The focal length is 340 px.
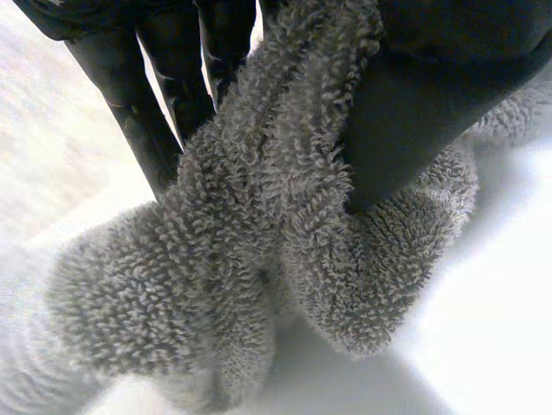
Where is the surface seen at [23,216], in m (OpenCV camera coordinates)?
(-0.446, 0.016, 0.599)

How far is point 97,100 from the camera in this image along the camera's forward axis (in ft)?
1.998

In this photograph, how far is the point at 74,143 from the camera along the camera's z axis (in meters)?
0.608

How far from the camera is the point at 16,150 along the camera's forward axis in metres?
0.574

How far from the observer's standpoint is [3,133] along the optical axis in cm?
56.0

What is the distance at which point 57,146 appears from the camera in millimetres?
598

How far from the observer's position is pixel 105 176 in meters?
0.643

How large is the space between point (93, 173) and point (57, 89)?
0.151m

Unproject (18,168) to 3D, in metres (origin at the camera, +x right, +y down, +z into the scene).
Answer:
(-0.440, -0.066, 0.582)

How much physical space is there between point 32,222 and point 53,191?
0.211 ft

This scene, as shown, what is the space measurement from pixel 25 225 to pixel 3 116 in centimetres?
18.4

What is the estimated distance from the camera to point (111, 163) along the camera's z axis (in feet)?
2.106

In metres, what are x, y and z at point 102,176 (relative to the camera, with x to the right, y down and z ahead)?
(-0.326, -0.058, 0.641)

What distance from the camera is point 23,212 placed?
1.965 feet

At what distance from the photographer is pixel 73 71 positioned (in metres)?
0.578

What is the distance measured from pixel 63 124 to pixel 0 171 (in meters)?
0.127
